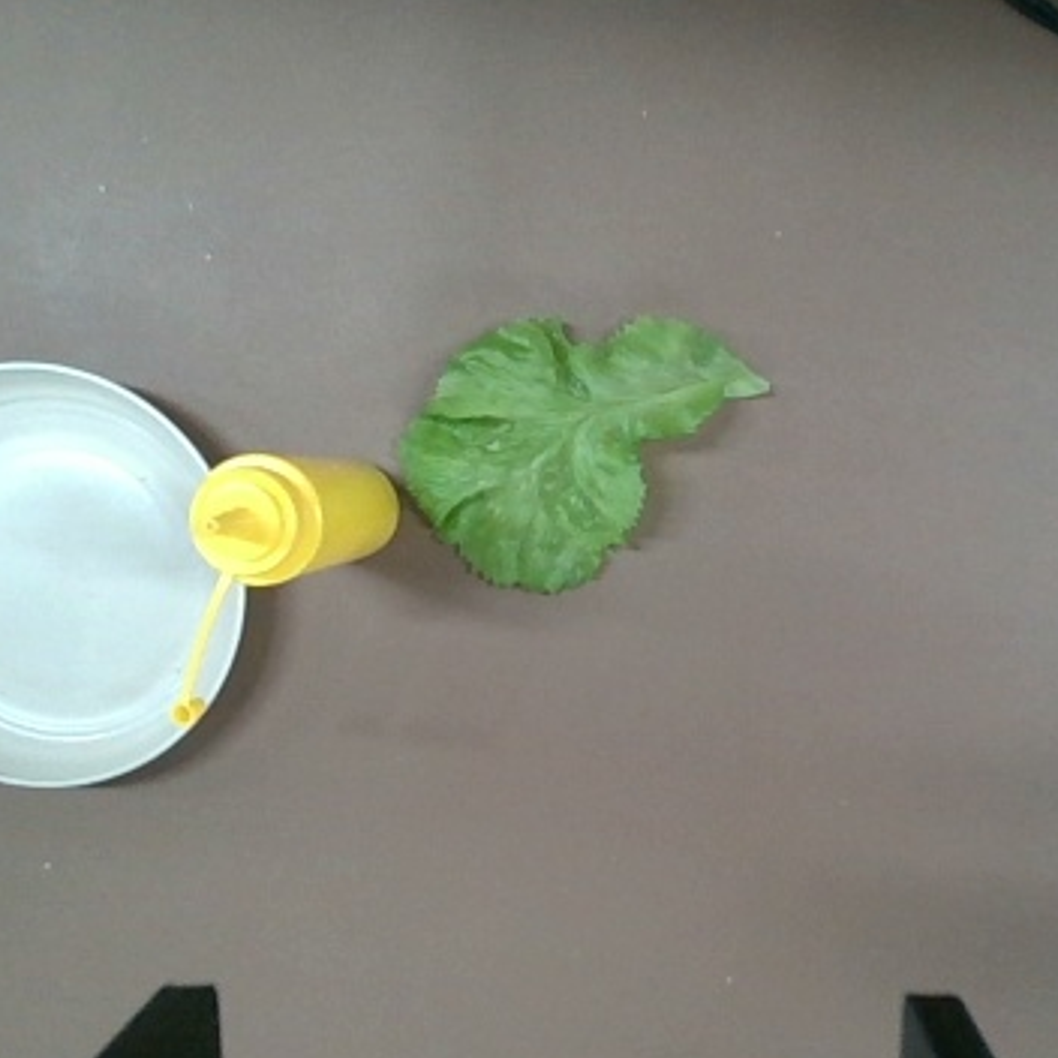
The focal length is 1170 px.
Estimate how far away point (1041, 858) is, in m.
0.566
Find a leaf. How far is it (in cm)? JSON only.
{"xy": [524, 449], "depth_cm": 53.7}
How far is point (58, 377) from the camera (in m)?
0.532
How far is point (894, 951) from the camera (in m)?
0.572
